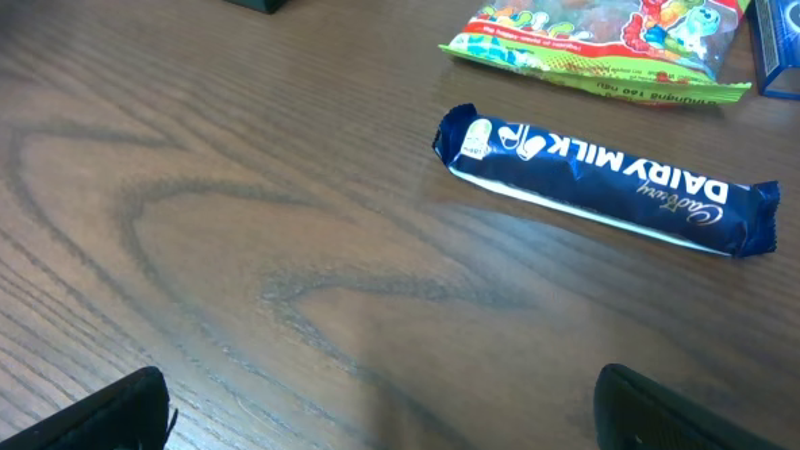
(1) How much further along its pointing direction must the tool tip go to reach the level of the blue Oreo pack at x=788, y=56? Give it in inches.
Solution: 6.5
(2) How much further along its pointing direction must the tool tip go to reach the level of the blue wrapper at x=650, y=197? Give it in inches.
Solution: 4.0
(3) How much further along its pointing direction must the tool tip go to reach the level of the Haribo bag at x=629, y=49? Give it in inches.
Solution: 6.7
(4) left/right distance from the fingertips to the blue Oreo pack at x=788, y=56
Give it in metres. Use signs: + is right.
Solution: 0.205
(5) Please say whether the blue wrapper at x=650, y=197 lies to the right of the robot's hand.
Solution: yes
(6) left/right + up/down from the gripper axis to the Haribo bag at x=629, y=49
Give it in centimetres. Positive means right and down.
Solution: (12.8, -6.8)
